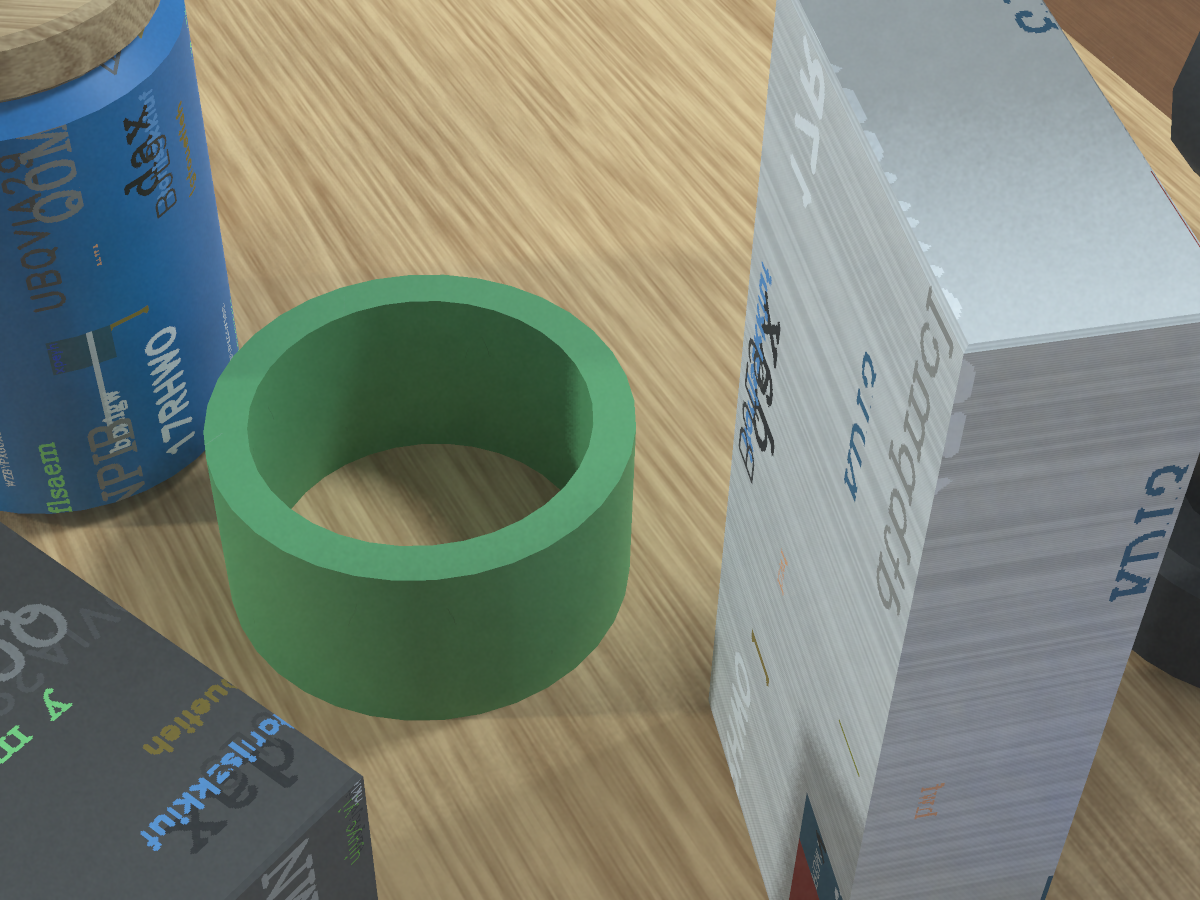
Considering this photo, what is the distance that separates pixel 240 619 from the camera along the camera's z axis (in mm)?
448

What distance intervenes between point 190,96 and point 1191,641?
250 mm

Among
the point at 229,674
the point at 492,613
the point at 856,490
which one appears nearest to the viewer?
the point at 856,490

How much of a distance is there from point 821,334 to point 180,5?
0.187m

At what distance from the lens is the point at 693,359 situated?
1.692ft

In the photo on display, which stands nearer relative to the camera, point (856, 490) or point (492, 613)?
point (856, 490)

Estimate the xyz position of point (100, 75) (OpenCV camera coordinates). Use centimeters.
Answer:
(-10.2, -7.6, 39.8)

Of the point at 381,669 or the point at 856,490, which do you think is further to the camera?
the point at 381,669

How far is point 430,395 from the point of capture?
0.480m

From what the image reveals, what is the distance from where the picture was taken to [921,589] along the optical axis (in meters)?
0.278

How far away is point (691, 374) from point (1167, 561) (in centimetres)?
13.9

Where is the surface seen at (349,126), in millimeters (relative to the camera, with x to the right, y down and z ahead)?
(-75, -96, 583)

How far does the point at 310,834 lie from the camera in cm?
27.1

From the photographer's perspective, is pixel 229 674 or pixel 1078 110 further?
pixel 229 674

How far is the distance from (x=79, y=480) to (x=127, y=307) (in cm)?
5.0

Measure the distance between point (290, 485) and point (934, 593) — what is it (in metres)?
0.228

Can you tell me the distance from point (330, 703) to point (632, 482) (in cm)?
8.3

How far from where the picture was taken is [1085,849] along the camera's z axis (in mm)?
414

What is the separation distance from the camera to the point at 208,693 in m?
0.285

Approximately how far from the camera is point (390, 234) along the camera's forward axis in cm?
54.9

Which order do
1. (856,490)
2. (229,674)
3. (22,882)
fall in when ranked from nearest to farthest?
(22,882), (856,490), (229,674)

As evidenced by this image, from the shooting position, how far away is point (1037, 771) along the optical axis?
32.0cm

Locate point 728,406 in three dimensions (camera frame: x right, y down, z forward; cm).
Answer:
(3.3, -1.1, 50.4)
